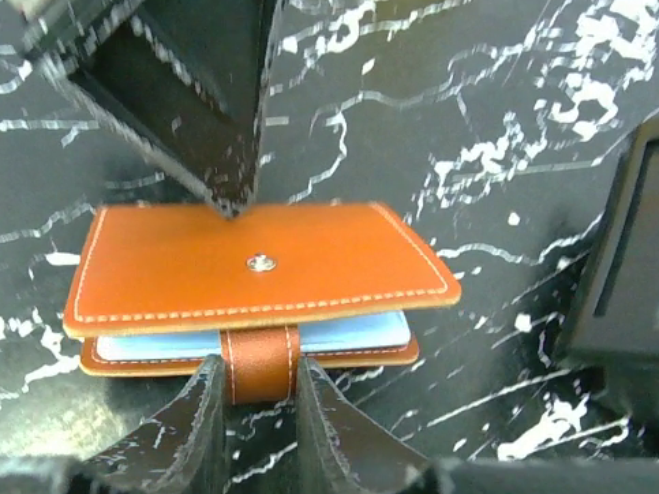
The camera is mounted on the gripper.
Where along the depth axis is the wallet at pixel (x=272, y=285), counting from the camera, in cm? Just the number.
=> 14.8
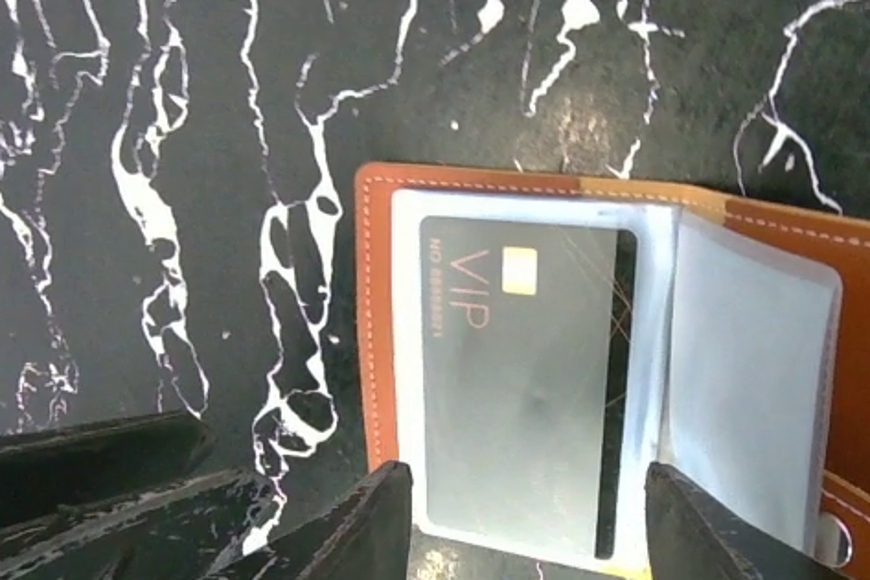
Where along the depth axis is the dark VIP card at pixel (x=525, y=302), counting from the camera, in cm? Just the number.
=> 17.3
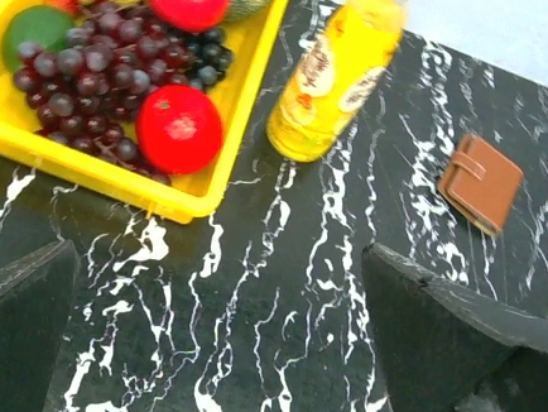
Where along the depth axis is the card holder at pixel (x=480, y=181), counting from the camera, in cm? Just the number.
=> 53.7
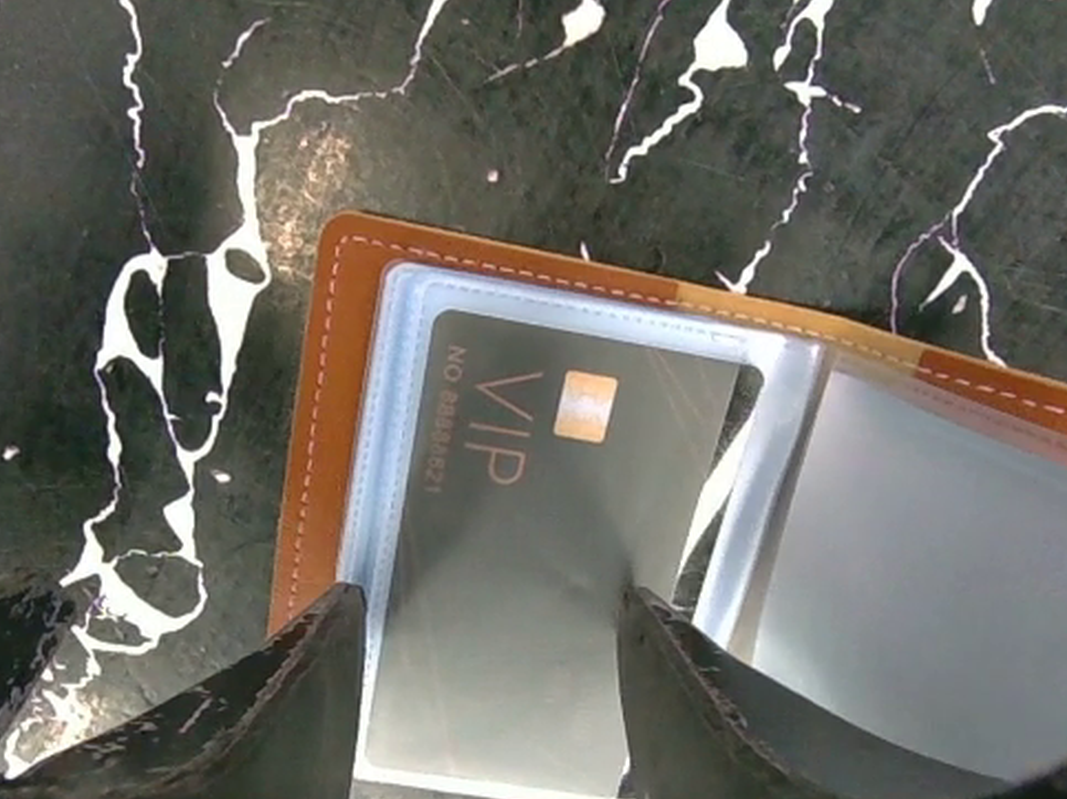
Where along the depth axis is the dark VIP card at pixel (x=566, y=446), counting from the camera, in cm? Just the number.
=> 14.0
